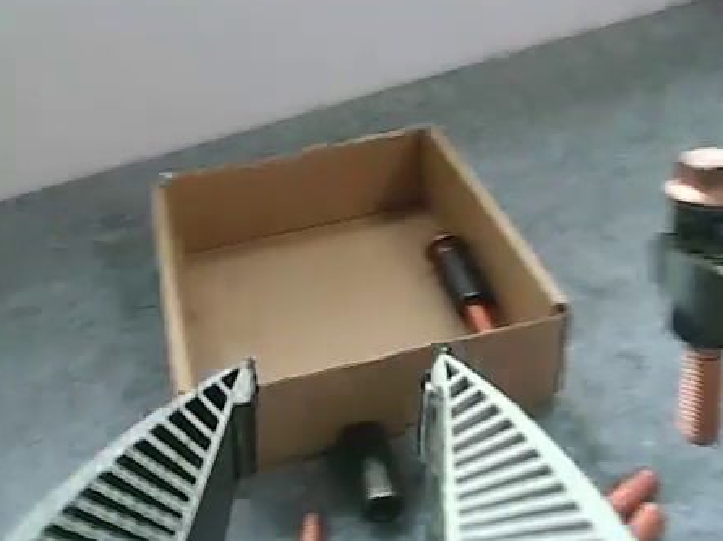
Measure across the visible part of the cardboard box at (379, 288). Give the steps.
Actual span ≈ 15.1 cm
Opposite edges: (166, 331), (535, 258)
Span in pixels = √((535 - 166)² + (331 - 258)²) = 376 px
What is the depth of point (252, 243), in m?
0.406
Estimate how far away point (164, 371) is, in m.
0.347
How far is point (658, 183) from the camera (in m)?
0.407
